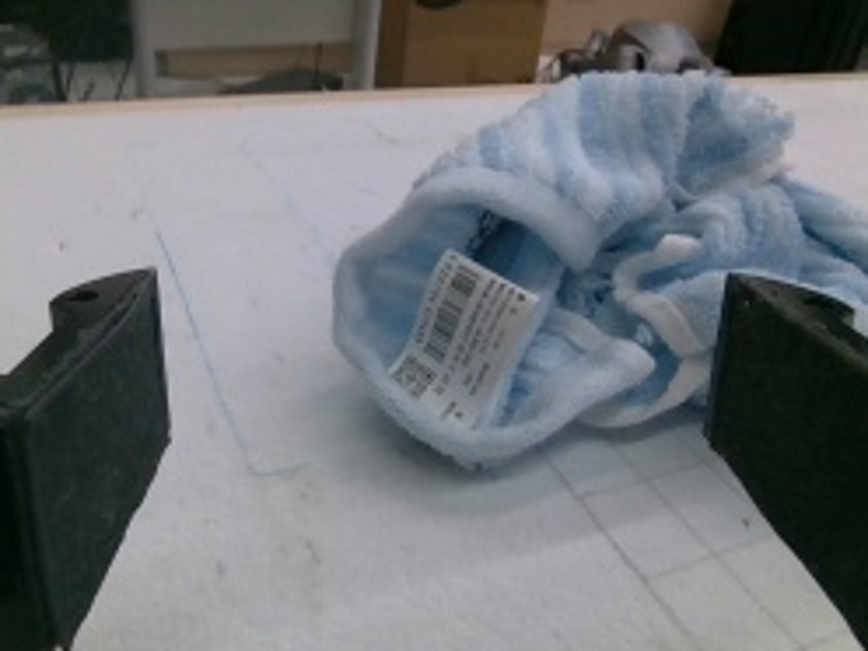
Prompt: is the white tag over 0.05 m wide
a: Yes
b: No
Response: b

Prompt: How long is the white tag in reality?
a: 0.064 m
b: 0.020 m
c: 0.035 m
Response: c

